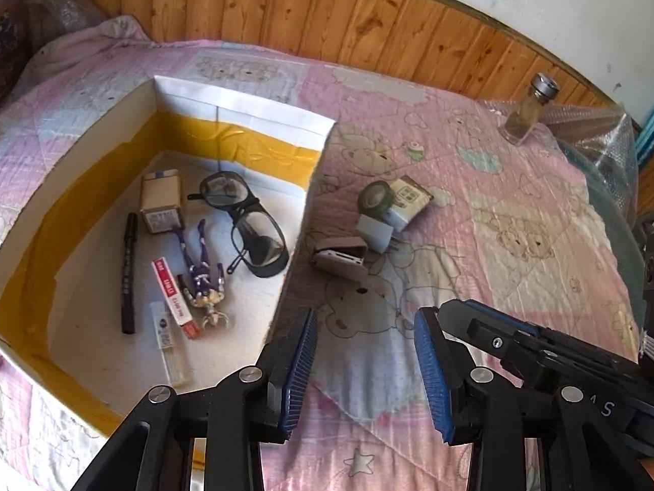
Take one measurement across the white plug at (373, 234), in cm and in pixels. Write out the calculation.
Physical span ≈ 4.1 cm
Endpoints: (356, 227), (389, 241)
Span in pixels = √((389 - 356)² + (241 - 227)²) = 36 px
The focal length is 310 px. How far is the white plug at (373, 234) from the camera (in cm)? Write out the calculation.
Depth = focal length × physical span / span in pixels = 310 × 4.1 / 36 = 35.3 cm
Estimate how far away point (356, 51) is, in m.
0.613
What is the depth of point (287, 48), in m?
0.587
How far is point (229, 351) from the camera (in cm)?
25.1
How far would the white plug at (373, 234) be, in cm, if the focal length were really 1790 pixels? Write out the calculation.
Depth = focal length × physical span / span in pixels = 1790 × 4.1 / 36 = 203.9 cm
